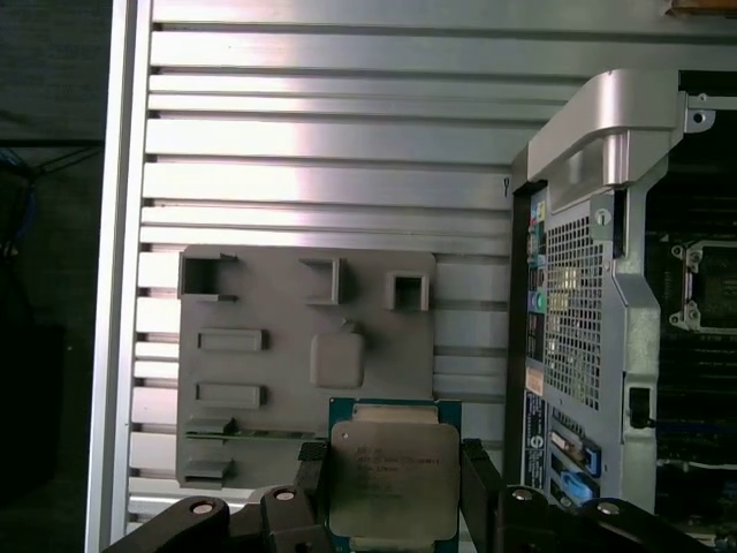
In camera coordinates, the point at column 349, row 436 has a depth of 15.1 cm.
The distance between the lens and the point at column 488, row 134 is 39.8 cm.
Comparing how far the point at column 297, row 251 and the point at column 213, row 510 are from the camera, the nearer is the point at column 213, row 510.
